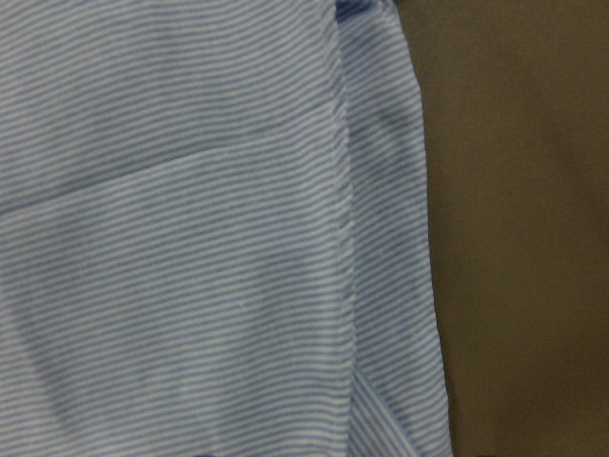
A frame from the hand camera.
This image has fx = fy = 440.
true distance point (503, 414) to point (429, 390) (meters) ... 0.027
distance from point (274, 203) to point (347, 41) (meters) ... 0.061
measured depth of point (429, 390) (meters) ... 0.146
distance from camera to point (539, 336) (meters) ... 0.148
